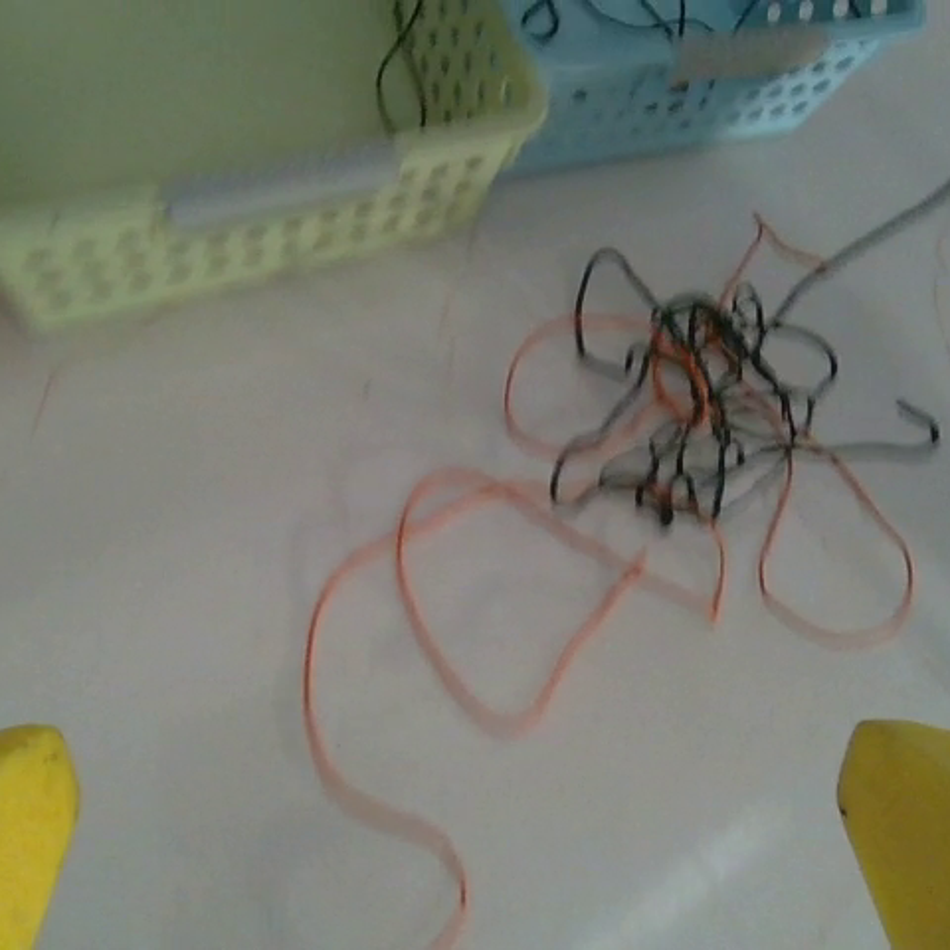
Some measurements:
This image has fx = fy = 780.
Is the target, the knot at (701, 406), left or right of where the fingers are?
Right!
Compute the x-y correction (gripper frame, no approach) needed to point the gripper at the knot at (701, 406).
You'd move 106 mm to the right and 46 mm down.
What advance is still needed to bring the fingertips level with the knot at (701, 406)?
Something like 242 mm.
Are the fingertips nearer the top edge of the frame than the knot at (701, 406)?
No.
